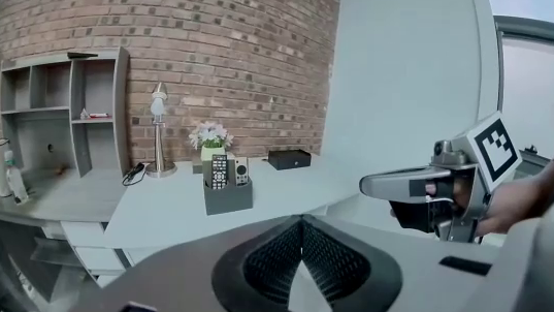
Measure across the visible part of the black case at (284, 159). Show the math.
Actual span ≈ 26.9 cm
Opposite edges: (268, 161), (310, 158)
Span in pixels = √((310 − 268)² + (161 − 158)²) = 42 px
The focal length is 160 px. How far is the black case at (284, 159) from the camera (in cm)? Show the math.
Distance = focal length × actual span ÷ span in pixels = 160 × 26.9 ÷ 42 = 102.5 cm
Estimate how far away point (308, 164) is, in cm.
102.1
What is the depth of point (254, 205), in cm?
55.2
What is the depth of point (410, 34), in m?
0.75
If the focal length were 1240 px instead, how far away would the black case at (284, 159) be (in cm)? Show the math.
Distance = focal length × actual span ÷ span in pixels = 1240 × 26.9 ÷ 42 = 794.2 cm
